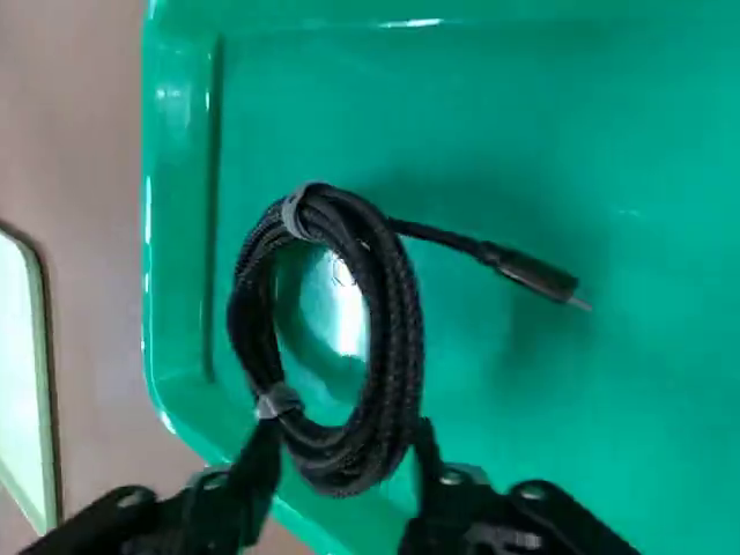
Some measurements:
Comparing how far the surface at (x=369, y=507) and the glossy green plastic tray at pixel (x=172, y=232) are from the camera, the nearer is the surface at (x=369, y=507).
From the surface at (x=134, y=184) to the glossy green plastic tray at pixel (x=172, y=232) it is 9.1 cm.
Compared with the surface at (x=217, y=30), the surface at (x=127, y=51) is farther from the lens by 7.6 cm.
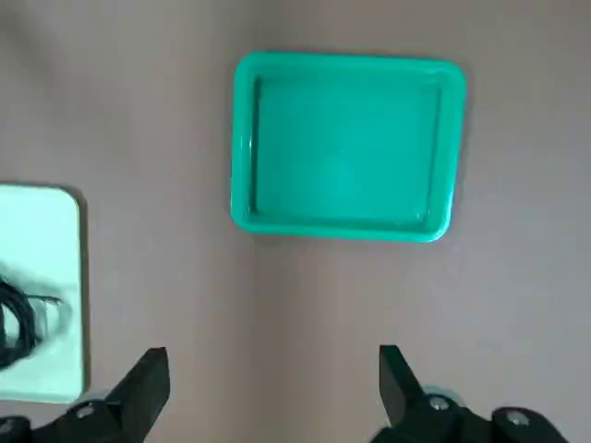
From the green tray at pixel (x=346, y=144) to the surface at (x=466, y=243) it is 24.7 cm.
